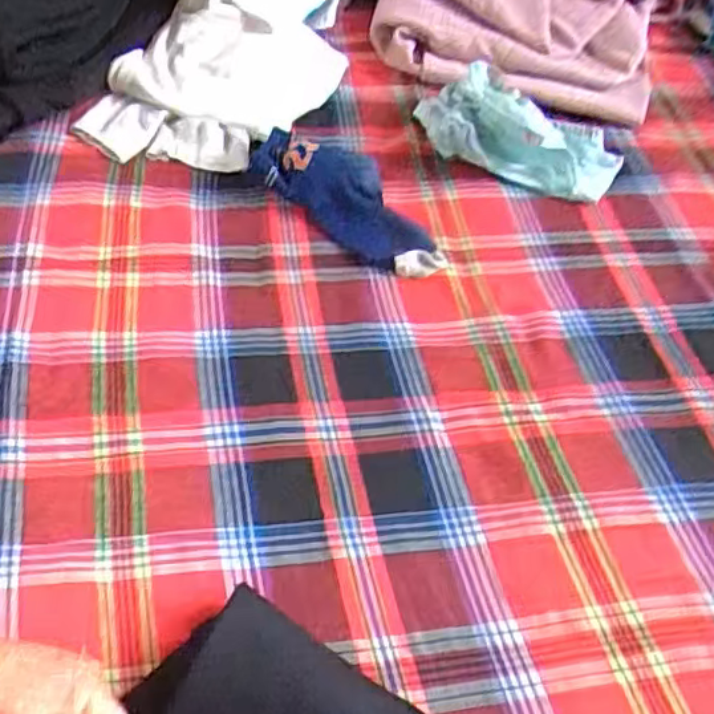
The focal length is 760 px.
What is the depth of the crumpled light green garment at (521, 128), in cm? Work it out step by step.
Opposite edges: (422, 98), (601, 199)
True span ≈ 19.9 cm
Apparent span = √((601 − 422)² + (199 − 98)²) = 206 px
Depth = focal length × true span / apparent span = 760 × 19.9 / 206 = 73.4 cm
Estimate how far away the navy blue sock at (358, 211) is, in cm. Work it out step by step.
Opposite edges: (272, 129), (438, 270)
True span ≈ 19.1 cm
Apparent span = √((438 − 272)² + (270 − 129)²) = 218 px
Depth = focal length × true span / apparent span = 760 × 19.1 / 218 = 66.6 cm
